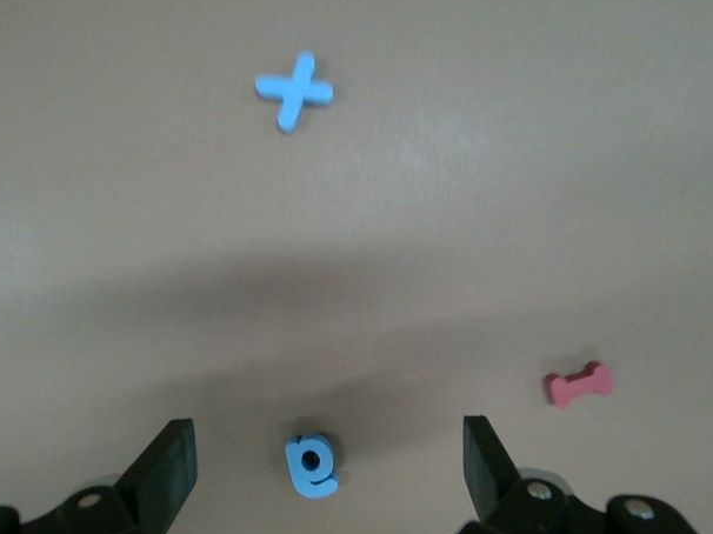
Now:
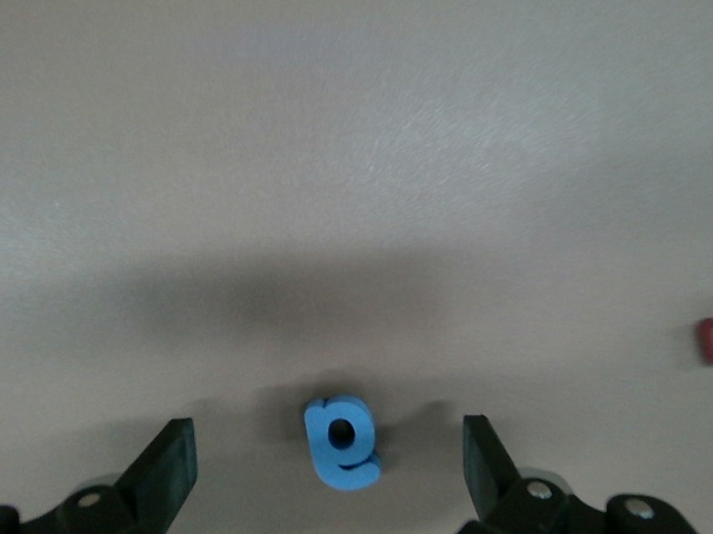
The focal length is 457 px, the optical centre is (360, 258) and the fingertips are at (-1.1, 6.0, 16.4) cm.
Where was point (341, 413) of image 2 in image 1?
[310, 446]
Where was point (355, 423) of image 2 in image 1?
[319, 453]
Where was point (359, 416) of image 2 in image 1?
[322, 449]
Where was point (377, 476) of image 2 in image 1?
[336, 488]
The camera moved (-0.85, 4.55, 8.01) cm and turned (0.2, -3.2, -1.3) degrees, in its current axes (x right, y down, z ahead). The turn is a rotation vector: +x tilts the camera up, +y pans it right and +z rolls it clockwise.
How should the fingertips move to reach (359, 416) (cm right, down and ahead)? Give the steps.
In image 1: (322, 449)
Lens distortion: small
With the camera's turn undone = (322, 449) rotated by (-0.2, 3.2, 1.3) degrees = (343, 450)
Disparity in y = 450 - 416 = 34 px
Pixels from centre = 450 - 258 = 192 px
Depth = (focal length × move down - pixels from centre × move ahead) / disparity = (457 × 4.55 - 192 × 8.01) / 34 = (2079.35 - 1537.92) / 34 = 541.43 / 34 = 15.9 cm
Right of the camera = (x - centre x) × depth / focal length = (359 - 360) × 15.9 / 457 = 0.0 cm
Down from the camera = (y - centre y) × depth / focal length = (416 - 258) × 15.9 / 457 = 5.5 cm
From the fingertips = (right, down, depth) - fingertips = (0.0, 5.5, 15.9) - (-1.1, 6.0, 16.4) = (1.1, -0.5, -0.5) cm
Between the fingers? yes
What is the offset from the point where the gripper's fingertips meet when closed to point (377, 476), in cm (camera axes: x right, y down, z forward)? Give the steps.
In image 1: (336, 488)
Lens distortion: small
With the camera's turn undone = (336, 488) rotated by (-0.2, 3.2, 1.3) degrees = (356, 489)
Disparity in x = 356 - 377 = -21 px
Pixels from centre = 356 - 360 = -4 px
Depth = (focal length × move right - pixels from centre × move ahead) / disparity = (457 × (-0.85) - (-4) × 8.01) / (-21) = (-388.45 - (-32.04)) / (-21) = -356.41 / (-21) = 17.0 cm
Right of the camera = (x - centre x) × depth / focal length = (377 - 360) × 17.0 / 457 = 0.6 cm
Down from the camera = (y - centre y) × depth / focal length = (476 - 258) × 17.0 / 457 = 8.1 cm
From the fingertips = (right, down, depth) - fingertips = (0.6, 8.1, 17.0) - (-1.1, 6.0, 16.4) = (1.7, 2.1, 0.6) cm
Between the fingers? no
